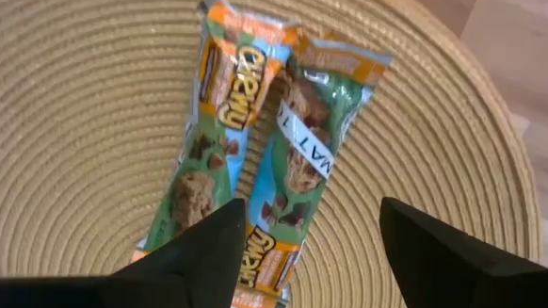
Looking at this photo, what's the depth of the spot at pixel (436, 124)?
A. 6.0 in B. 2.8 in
A. 6.0 in
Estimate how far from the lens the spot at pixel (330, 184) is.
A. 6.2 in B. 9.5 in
A. 6.2 in
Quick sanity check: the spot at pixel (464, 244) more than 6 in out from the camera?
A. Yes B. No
B. No
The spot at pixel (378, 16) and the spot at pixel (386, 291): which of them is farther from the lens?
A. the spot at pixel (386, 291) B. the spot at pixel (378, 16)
A. the spot at pixel (386, 291)
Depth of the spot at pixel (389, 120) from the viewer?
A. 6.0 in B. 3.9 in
A. 6.0 in
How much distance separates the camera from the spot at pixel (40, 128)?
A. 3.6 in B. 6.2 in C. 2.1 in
B. 6.2 in
